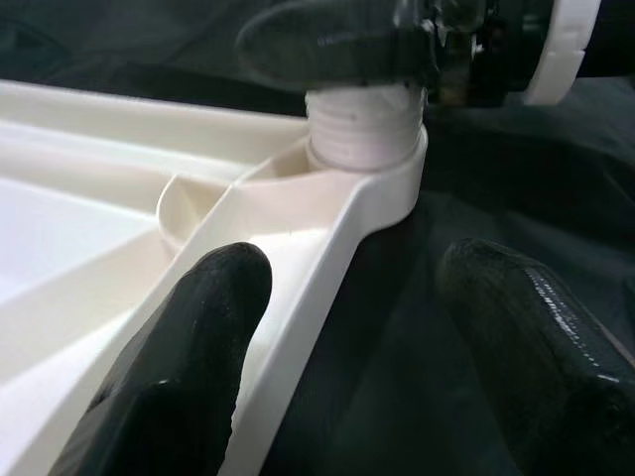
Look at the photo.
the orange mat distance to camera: orange mat not visible
distance camera to the spot at (521, 58): 4.6 in
